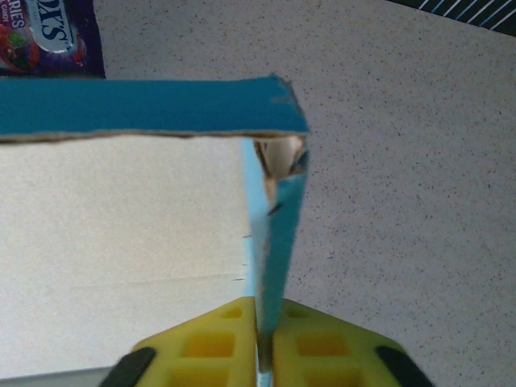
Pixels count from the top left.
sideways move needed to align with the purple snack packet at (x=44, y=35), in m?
left 0.211
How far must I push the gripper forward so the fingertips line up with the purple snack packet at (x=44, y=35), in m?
0.272
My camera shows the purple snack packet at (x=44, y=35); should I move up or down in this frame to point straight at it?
up
